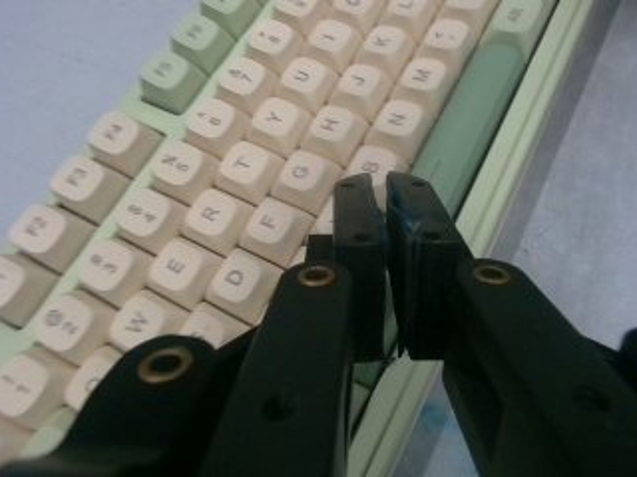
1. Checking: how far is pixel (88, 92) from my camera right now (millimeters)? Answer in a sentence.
From the lens, pixel (88, 92) is about 222 mm away.
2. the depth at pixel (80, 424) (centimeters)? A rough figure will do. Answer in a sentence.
Relative to the camera, pixel (80, 424) sits at a depth of 5 cm.
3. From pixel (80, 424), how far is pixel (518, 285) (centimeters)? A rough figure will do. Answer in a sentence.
The 3D distance between pixel (80, 424) and pixel (518, 285) comes to 7 cm.
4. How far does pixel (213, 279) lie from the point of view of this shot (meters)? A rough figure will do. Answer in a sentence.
In camera coordinates, pixel (213, 279) has a depth of 0.13 m.
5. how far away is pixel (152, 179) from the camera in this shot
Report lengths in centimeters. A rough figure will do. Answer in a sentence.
In camera coordinates, pixel (152, 179) has a depth of 14 cm.
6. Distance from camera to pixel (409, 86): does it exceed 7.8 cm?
yes
